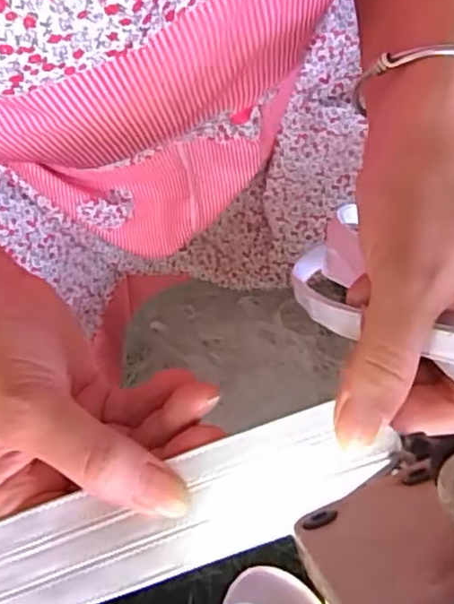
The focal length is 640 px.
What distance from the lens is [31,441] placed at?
0.24 m

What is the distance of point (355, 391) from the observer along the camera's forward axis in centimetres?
23.7

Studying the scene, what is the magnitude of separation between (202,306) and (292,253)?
9.84 inches

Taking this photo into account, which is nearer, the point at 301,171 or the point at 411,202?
the point at 411,202

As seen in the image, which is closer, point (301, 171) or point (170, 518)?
point (170, 518)

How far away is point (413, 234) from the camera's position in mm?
231

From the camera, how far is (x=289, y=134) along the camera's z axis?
541mm

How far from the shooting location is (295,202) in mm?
585

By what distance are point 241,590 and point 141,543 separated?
0.07 m

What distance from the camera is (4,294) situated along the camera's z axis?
0.898 feet

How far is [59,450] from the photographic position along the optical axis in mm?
235

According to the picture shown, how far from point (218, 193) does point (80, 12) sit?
31.1 centimetres

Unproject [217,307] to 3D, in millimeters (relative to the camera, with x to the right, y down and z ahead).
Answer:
(-13, 6, 831)

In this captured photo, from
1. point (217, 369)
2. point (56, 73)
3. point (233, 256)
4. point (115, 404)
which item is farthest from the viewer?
point (217, 369)

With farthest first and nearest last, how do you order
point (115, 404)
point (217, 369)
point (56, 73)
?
1. point (217, 369)
2. point (115, 404)
3. point (56, 73)

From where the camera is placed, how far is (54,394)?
24.5 centimetres

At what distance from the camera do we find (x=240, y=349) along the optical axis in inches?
31.37

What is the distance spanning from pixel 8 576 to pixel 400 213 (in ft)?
0.65

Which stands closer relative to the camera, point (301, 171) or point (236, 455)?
point (236, 455)

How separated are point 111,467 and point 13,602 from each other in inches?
2.63

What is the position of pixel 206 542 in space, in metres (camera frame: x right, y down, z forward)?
(-0.008, 0.083, 0.239)

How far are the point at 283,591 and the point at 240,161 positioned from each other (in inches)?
13.52

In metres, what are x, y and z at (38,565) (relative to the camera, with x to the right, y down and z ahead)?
(-0.070, 0.096, 0.249)
